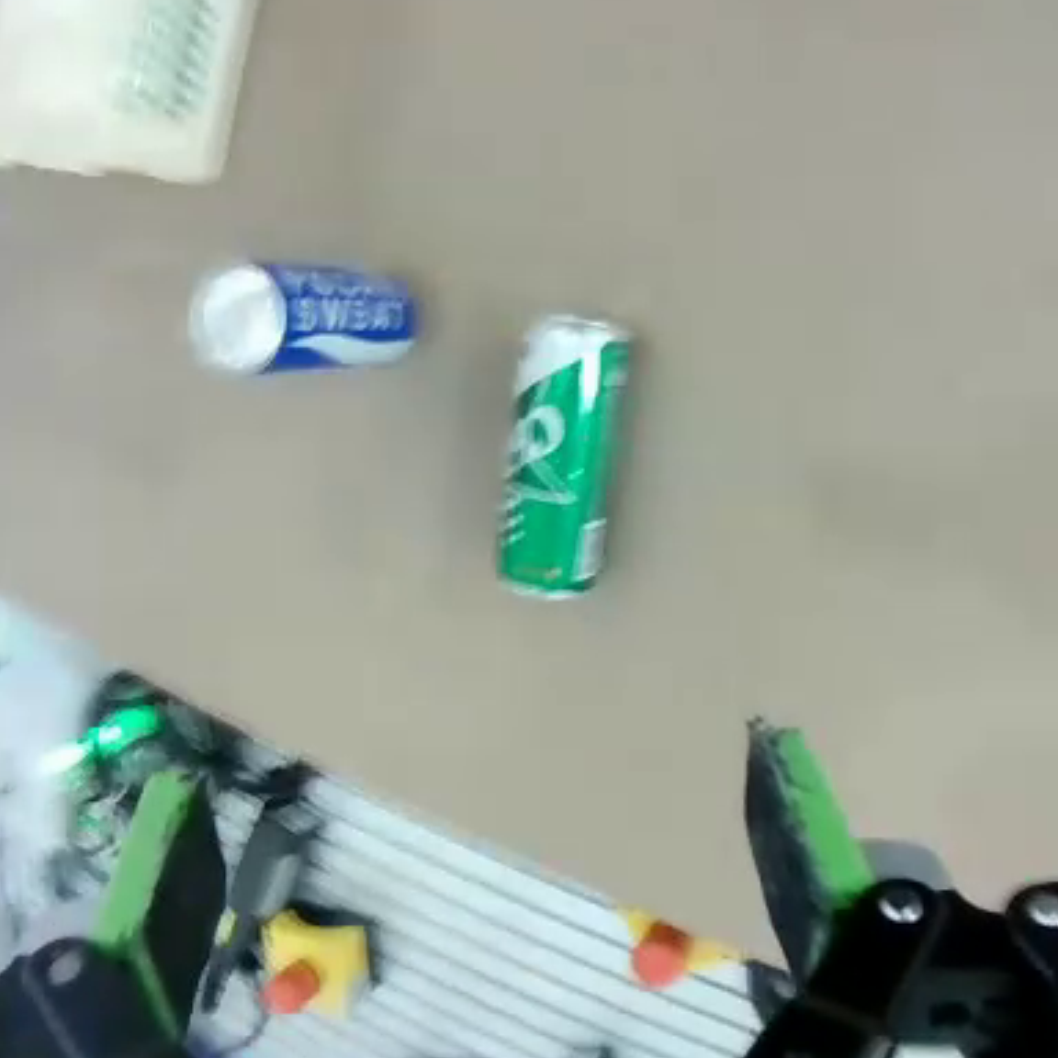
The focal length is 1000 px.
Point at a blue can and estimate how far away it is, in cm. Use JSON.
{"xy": [304, 318], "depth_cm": 42.9}
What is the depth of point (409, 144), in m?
0.518
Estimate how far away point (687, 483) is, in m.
0.493
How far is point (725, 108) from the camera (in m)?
0.452
